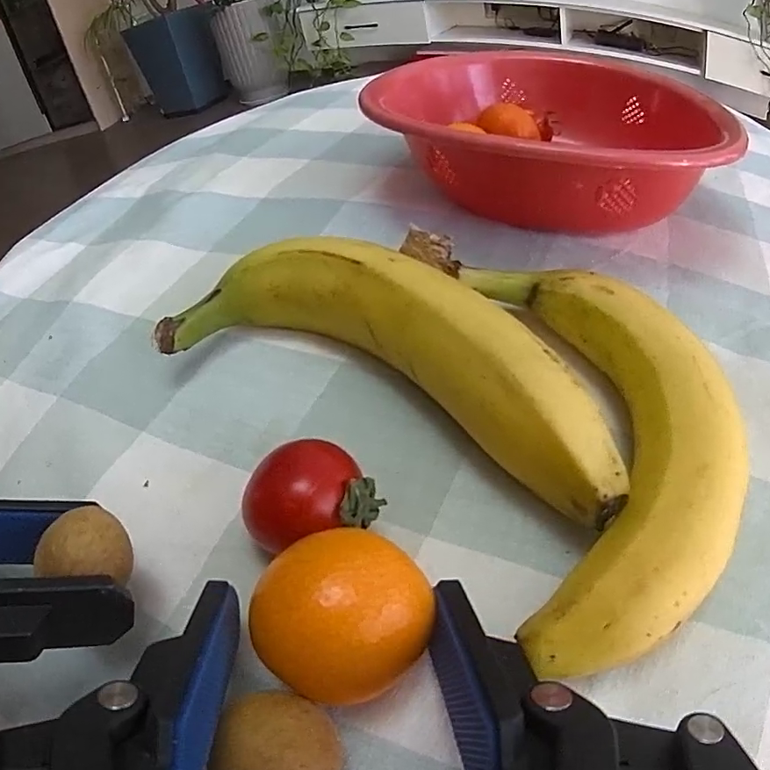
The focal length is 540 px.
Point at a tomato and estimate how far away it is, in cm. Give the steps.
Pixel: (305, 488)
Edges: (242, 510), (361, 474)
Apparent size = √((361 − 242)² + (510 − 474)²) = 124 px
True size ≈ 3.1 cm
Depth = focal length × true size / apparent size = 540 × 3.1 / 124 = 13.5 cm
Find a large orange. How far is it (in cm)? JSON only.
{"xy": [343, 608], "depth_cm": 9.9}
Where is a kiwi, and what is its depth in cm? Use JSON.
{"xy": [275, 758], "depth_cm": 9.2}
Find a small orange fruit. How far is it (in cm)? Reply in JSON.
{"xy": [514, 120], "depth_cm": 22.8}
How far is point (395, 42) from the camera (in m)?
1.53
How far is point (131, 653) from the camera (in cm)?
13.4
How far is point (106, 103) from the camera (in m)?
2.33
